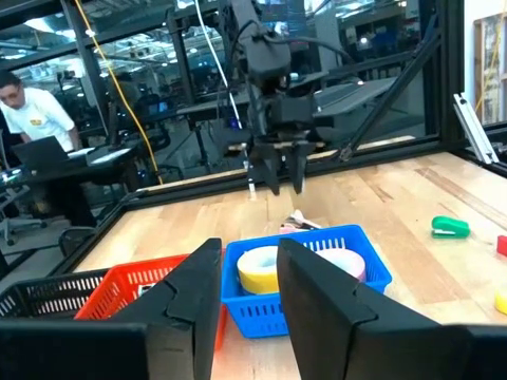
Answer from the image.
Input: Which direction in the picture, left or right, would the pink roll at (343,258) travel if it were pushed directly toward the gripper?
Output: left
Input: If the photo were flipped horizontally, which side would the red basket at (115,293) be on, left or right?
Output: right
Input: Which of right or left would make the claim 'the pink roll at (343,258) isn't on the gripper's ___' the truth, judging by the camera view?
Output: left
